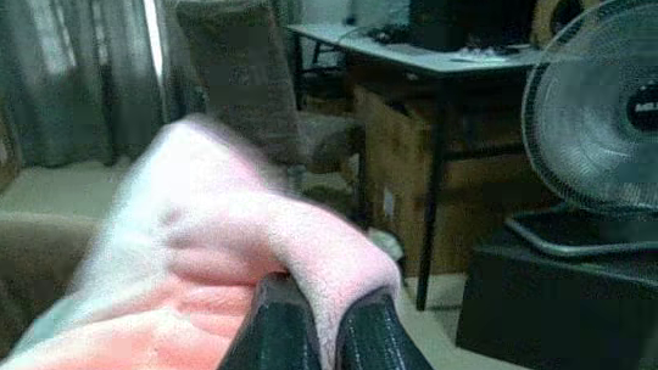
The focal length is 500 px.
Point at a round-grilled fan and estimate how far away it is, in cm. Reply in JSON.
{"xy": [597, 121], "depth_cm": 101.4}
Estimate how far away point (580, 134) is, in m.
1.02
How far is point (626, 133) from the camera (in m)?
1.00
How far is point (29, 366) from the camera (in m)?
0.11
